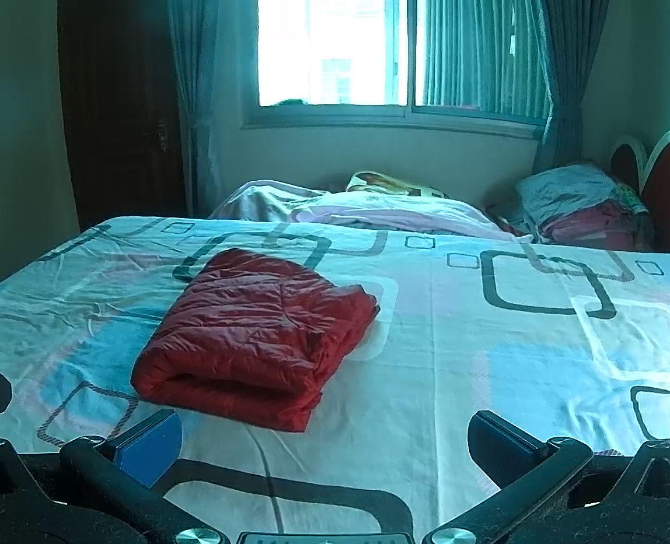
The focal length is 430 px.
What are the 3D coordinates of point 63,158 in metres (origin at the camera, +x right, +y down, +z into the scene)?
(-1.673, -0.739, 2.276)

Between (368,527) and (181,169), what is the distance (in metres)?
2.257

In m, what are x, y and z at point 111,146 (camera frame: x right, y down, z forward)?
(-1.301, -0.763, 2.249)

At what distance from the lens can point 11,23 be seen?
1.605 m

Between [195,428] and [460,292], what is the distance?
19.18 inches

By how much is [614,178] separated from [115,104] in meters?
2.610

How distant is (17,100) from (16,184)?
486 mm

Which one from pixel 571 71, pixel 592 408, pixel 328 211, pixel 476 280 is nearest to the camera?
pixel 592 408

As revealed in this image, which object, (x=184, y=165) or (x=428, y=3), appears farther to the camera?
(x=184, y=165)

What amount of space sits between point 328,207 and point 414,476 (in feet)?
2.902

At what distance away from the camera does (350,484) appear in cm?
36.8

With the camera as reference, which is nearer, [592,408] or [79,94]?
[592,408]

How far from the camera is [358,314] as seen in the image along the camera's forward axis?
1.805 feet

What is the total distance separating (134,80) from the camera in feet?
6.788

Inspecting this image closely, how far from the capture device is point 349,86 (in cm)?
217.7

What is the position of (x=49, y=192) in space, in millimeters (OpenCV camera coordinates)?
(-1713, -516, 2204)

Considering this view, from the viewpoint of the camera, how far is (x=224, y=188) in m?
2.311

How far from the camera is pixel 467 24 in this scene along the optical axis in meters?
1.927

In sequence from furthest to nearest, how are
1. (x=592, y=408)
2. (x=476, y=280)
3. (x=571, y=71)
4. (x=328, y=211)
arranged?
(x=571, y=71)
(x=328, y=211)
(x=476, y=280)
(x=592, y=408)

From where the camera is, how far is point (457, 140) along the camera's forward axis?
2.106m

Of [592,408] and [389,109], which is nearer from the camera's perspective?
[592,408]

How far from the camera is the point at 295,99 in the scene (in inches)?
87.79

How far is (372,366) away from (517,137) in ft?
6.366
